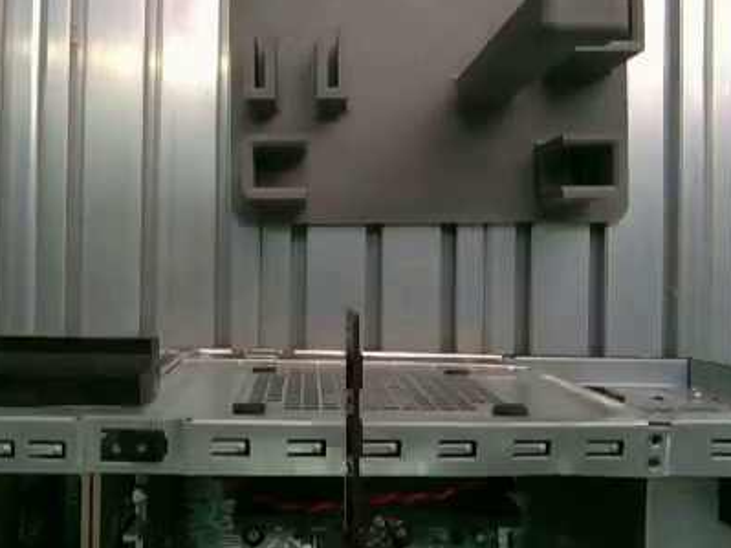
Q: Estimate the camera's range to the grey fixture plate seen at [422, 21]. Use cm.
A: 37.8 cm
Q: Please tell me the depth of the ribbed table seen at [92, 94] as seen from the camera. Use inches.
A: 14.6 in
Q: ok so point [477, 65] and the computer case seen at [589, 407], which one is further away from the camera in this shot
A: Point [477, 65]
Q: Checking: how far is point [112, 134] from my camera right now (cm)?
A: 37.2 cm
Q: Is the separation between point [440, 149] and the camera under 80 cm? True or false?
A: True
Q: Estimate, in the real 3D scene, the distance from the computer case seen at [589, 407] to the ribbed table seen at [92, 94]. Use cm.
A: 28.7 cm
